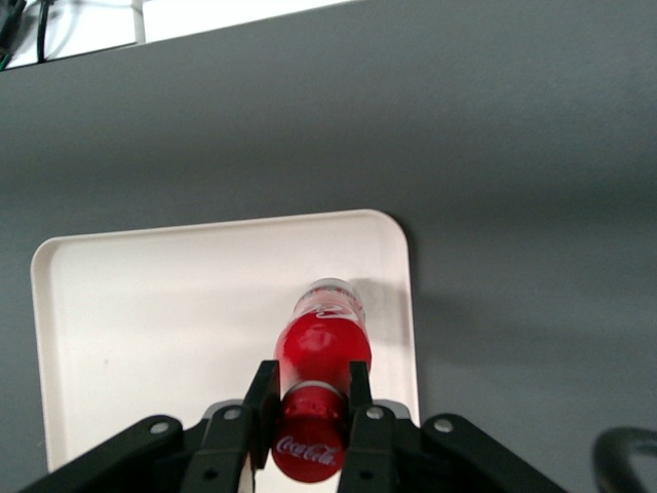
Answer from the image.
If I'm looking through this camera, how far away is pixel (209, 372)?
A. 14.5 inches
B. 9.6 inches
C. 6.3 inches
A.
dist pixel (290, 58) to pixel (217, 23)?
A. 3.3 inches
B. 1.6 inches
A.
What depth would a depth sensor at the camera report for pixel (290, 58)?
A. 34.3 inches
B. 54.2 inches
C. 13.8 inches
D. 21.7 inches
C.
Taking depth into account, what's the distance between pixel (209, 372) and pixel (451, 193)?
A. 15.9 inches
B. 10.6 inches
B.
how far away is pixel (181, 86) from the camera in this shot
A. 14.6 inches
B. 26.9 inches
A.
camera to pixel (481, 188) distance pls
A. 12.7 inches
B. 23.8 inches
A.
